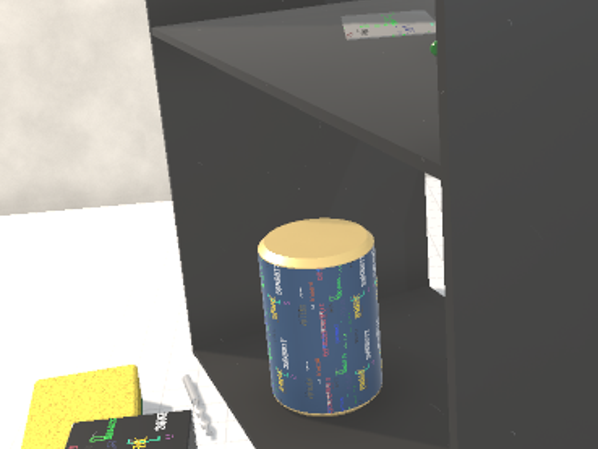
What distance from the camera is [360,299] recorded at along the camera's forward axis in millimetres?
550

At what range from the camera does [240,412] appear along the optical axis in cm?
58.7

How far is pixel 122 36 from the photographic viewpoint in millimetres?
936

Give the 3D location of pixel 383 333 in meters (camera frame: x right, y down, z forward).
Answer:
(0.063, 0.081, 0.668)

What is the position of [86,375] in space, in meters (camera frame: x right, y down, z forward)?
(-0.141, 0.100, 0.603)

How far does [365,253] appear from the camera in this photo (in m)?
0.55

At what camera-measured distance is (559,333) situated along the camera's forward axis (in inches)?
11.74

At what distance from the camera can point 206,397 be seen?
617mm

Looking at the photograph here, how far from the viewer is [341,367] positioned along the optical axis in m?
0.56

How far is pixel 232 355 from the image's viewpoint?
0.66 metres

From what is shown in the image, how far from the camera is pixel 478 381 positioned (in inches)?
11.43

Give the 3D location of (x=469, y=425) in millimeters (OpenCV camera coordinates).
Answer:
(56, 66, 294)
